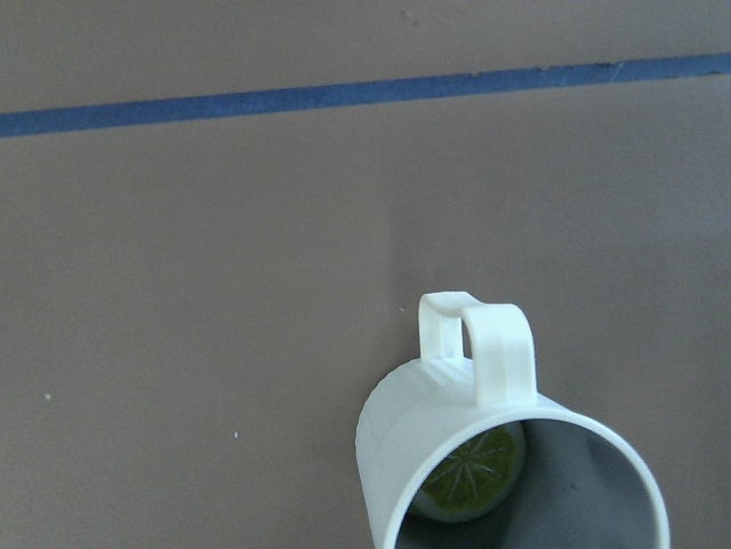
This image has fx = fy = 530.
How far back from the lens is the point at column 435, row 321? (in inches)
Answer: 8.8 in
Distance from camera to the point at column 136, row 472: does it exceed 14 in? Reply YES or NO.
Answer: NO
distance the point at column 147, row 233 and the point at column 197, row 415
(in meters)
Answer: 0.079 m
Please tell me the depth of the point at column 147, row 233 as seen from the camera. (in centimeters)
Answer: 22.1 cm
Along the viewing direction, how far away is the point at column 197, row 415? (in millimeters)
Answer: 226 mm
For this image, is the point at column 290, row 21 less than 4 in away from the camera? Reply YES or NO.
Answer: NO
